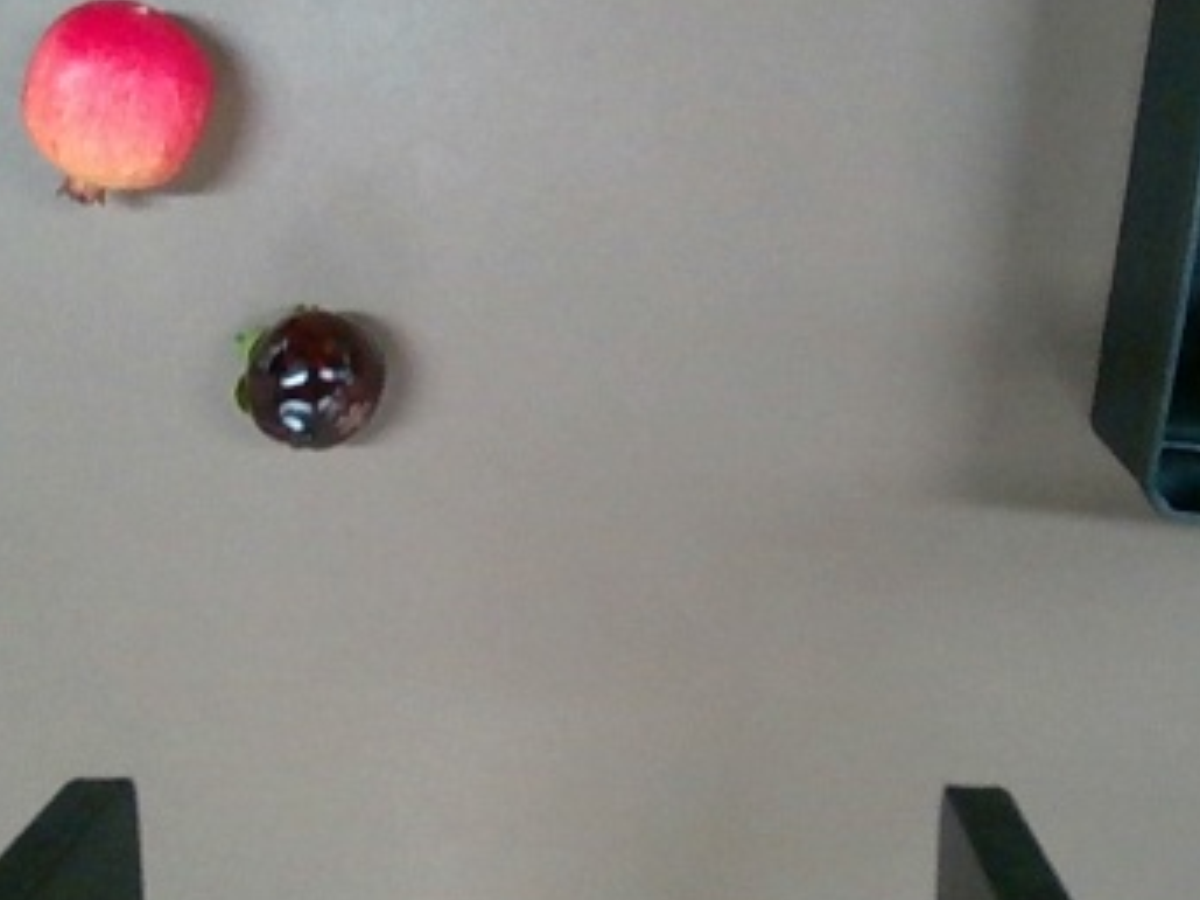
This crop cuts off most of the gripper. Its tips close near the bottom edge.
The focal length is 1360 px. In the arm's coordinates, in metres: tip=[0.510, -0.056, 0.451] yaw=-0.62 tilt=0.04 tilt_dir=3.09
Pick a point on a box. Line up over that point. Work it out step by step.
Box: pixel (1173, 194)
Where the gripper would land: (632, 373)
Offset right in the picture ≈ 0.216 m
Offset up in the picture ≈ 0.077 m
Picture right, in the arm's axes = (cos(yaw), sin(yaw)) = (cos(-0.62), sin(-0.62)) = (0.814, -0.581)
Picture up, in the arm's axes = (-sin(yaw), cos(yaw)) = (0.581, 0.814)
Move = offset right · picture right + offset up · picture up = 0.216 · (0.814, -0.581) + 0.077 · (0.581, 0.814) = (0.221, -0.063) m
Target = tip + move = (0.510, -0.056) + (0.221, -0.063) = (0.731, -0.119) m
Length of the move = √(0.221² + (-0.063)²) = 0.230 m
Already lined up (within 0.02 m)? 0.230 ≥ 0.02, so no
